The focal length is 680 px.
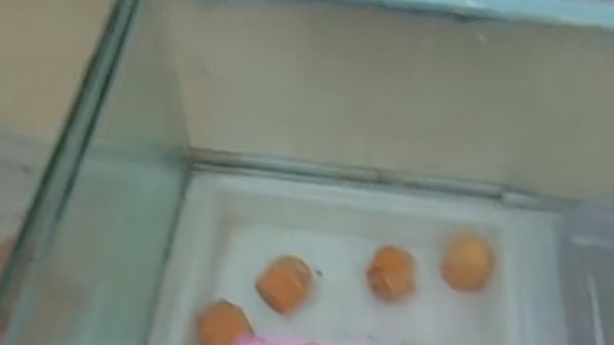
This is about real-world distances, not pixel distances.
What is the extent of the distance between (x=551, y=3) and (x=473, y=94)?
0.929 feet

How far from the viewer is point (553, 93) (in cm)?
81.9

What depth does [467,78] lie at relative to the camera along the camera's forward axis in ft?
2.986

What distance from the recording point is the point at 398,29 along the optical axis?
945 mm

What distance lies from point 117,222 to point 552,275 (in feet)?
1.694

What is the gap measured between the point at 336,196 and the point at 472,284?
0.681ft

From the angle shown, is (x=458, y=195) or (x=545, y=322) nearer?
(x=545, y=322)

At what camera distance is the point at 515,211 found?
86.5cm

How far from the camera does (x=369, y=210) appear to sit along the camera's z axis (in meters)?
0.888

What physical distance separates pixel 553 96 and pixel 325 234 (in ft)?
1.075

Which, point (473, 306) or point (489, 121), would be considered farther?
point (489, 121)

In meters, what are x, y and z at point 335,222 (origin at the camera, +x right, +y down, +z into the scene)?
(0.037, 0.065, 0.873)

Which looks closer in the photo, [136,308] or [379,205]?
[136,308]

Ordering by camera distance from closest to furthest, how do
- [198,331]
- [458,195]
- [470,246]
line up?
[198,331] → [470,246] → [458,195]

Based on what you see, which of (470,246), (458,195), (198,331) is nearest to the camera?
(198,331)

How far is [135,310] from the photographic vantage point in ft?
2.528

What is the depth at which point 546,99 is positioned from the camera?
0.831 m

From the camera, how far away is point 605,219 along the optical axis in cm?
84.0

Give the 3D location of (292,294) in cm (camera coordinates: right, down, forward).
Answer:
(-1.7, 13.9, 77.5)

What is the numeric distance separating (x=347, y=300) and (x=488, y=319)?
168 millimetres

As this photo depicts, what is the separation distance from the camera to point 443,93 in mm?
948

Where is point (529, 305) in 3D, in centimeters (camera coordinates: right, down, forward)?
(25.8, 15.5, 78.5)

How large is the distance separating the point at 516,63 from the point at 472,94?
8.8 centimetres
